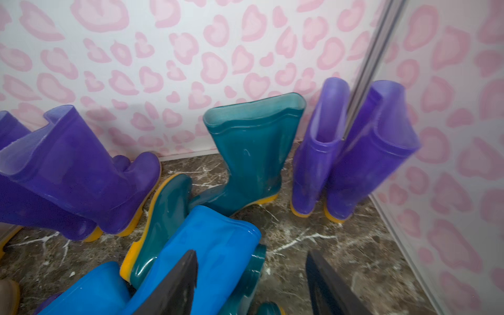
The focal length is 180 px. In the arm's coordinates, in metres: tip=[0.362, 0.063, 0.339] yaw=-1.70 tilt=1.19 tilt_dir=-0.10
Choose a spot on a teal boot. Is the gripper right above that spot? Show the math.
Teal boot: at (251, 129)
Spot straight below the gripper: (263, 303)
Error right in the picture ≈ -0.006 m
Error up in the picture ≈ 0.181 m
Picture right, in the arm's axes = (cos(yaw), sin(yaw)) = (cos(-1.70), sin(-1.70)) = (-0.129, -0.992)
Picture up, in the arm's axes = (-sin(yaw), cos(yaw)) = (0.992, -0.129)
Move = error right * picture right + error up * picture up = -0.006 * (-0.129, -0.992) + 0.181 * (0.992, -0.129) = (0.180, -0.017) m
New position = tip + move = (0.362, 0.063) + (0.180, -0.017) = (0.542, 0.046) m
Distance to move = sqrt(0.180^2 + (-0.017)^2) = 0.181 m
Lined up (within 0.02 m)? 0.181 >= 0.02, so no
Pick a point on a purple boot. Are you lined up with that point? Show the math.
Purple boot: at (58, 161)
Spot straight below the gripper: (263, 303)
Error right in the picture ≈ -0.327 m
Error up in the picture ≈ 0.161 m
Picture right, in the arm's axes = (cos(yaw), sin(yaw)) = (cos(-1.70), sin(-1.70)) = (-0.129, -0.992)
Picture up, in the arm's axes = (-sin(yaw), cos(yaw)) = (0.992, -0.129)
Move = error right * picture right + error up * picture up = -0.327 * (-0.129, -0.992) + 0.161 * (0.992, -0.129) = (0.202, 0.304) m
New position = tip + move = (0.362, 0.063) + (0.202, 0.304) = (0.564, 0.367) m
Distance to move = sqrt(0.202^2 + 0.304^2) = 0.365 m
Lined up (within 0.02 m)? 0.365 >= 0.02, so no
